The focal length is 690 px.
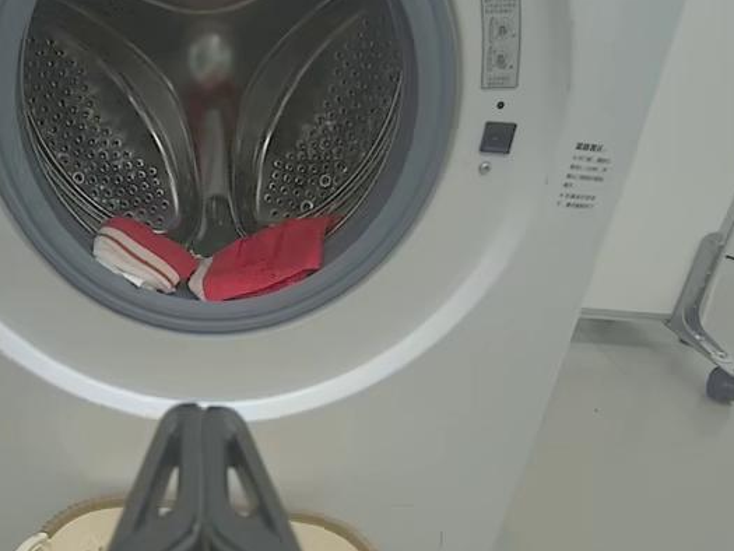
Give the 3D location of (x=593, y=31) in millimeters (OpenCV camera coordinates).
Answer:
(139, -153, 498)

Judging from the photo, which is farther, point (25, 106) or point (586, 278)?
point (586, 278)

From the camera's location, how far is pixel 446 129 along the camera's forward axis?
519 mm

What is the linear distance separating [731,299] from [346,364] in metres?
1.455

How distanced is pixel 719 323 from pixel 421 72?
1.350 meters

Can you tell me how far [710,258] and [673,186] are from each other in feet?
0.532

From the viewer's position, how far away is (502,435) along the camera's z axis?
62.4 centimetres

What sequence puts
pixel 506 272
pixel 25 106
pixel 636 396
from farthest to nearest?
pixel 636 396 > pixel 506 272 > pixel 25 106

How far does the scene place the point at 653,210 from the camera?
1297 millimetres

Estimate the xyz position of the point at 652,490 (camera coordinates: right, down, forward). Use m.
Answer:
(0.380, 0.295, 1.012)

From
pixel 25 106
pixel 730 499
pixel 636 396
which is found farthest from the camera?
pixel 636 396

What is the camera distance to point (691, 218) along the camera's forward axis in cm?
131.8

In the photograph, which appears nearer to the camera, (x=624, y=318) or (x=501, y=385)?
(x=501, y=385)

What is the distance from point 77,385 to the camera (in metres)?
0.524

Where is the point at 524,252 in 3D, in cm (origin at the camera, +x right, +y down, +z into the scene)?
(11.3, -1.4, 55.2)

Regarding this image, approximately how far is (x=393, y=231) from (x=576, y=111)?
0.463 feet

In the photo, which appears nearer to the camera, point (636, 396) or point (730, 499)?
point (730, 499)

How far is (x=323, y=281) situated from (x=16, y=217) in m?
0.238

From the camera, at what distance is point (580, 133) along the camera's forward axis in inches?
20.63

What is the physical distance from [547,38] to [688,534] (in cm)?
70.3

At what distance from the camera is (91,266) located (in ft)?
1.647

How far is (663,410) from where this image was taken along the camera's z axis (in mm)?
1228

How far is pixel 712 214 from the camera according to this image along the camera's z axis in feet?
4.329
